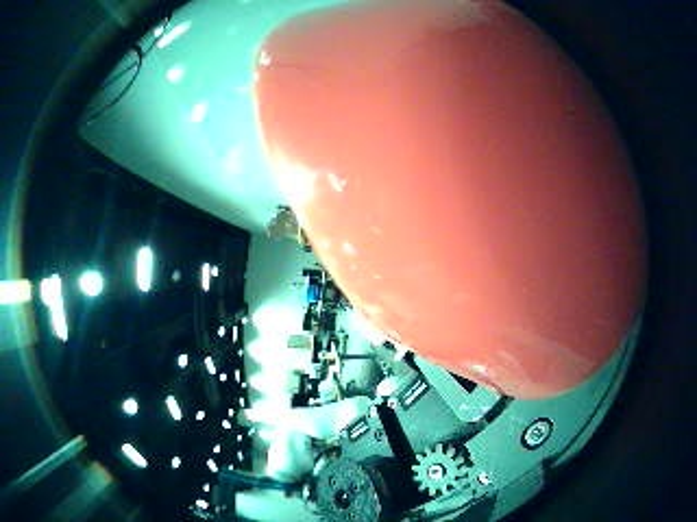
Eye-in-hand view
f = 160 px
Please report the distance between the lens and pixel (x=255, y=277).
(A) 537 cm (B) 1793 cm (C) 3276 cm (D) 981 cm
A
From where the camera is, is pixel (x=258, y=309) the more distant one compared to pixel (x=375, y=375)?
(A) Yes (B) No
A
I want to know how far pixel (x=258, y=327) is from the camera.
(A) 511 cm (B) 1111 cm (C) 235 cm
A
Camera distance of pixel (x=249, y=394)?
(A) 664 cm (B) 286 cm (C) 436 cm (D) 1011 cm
C
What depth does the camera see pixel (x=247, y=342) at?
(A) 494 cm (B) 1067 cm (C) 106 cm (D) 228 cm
A
